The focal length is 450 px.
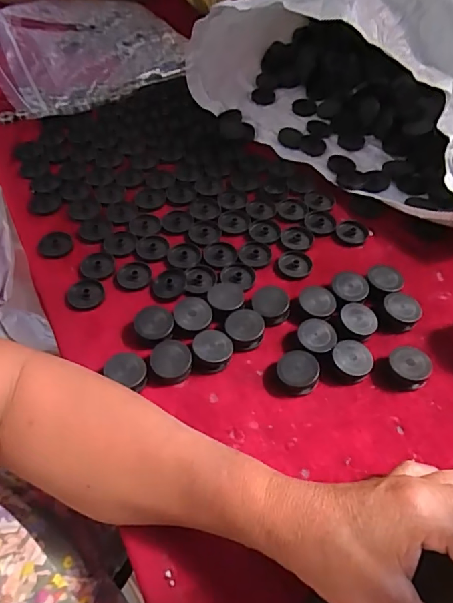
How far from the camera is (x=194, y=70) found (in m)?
0.575

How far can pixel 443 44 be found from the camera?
430 mm

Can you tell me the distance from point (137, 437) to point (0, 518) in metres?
0.142

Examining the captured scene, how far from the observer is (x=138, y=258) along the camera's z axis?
0.443 m

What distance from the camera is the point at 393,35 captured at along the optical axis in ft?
1.411

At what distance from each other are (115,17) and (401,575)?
769mm

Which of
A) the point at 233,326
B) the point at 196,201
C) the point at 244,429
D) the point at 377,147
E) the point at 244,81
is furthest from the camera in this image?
the point at 244,81

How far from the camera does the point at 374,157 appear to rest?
0.533m

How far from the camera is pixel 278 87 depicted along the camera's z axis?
61.8cm

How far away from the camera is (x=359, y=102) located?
571mm

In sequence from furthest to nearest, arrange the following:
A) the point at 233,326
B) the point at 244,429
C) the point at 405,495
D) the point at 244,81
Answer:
the point at 244,81 → the point at 233,326 → the point at 244,429 → the point at 405,495

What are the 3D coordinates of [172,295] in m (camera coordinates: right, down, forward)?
(-0.050, -0.006, 0.414)

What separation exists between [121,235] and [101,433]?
23.9 cm

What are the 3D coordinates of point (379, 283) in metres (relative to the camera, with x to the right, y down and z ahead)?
(0.139, -0.017, 0.404)

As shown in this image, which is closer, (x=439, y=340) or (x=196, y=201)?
(x=439, y=340)

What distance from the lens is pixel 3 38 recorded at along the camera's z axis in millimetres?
562

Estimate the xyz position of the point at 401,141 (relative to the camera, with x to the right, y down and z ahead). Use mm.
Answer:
(205, -188, 523)

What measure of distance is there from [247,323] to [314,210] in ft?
0.563

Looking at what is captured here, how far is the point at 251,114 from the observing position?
58.2 cm

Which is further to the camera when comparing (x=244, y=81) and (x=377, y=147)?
(x=244, y=81)

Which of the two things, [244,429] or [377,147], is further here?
[377,147]

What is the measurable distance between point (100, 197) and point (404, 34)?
351mm

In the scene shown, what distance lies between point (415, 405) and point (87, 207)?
380mm
